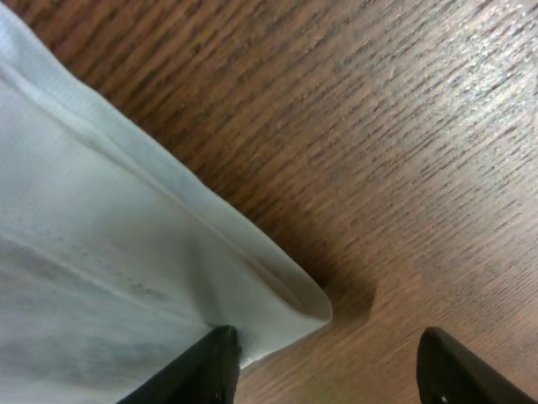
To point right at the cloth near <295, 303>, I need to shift 1cm left and 1cm up.
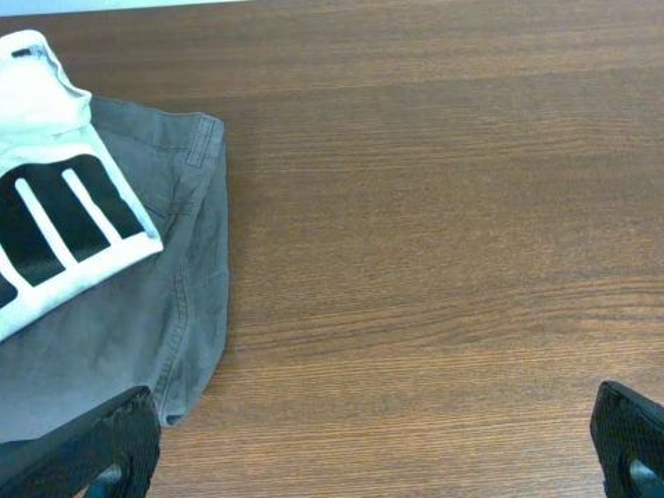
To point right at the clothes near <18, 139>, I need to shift 25cm left and 1cm up.
